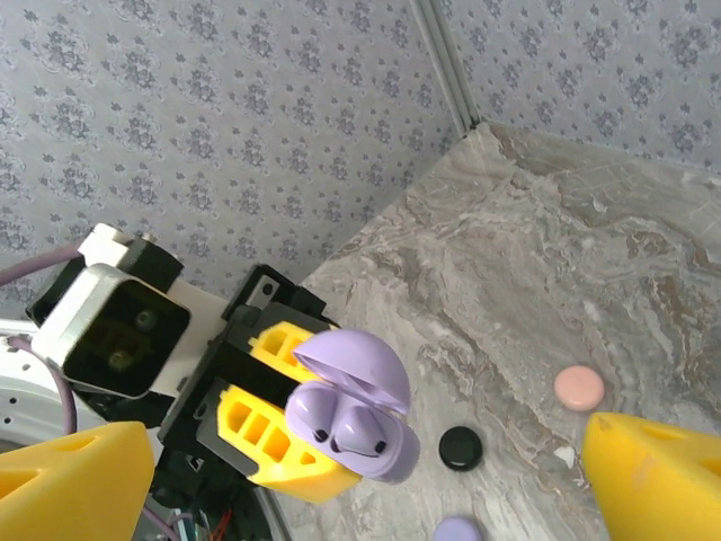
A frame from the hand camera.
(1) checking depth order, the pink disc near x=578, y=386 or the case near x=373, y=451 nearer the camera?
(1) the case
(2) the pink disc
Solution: 1
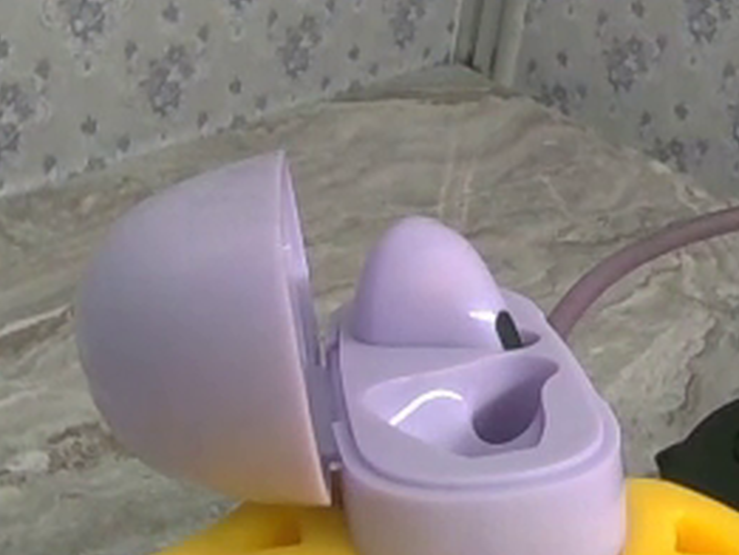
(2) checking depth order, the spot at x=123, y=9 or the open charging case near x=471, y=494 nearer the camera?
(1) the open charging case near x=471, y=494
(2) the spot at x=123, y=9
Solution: 1
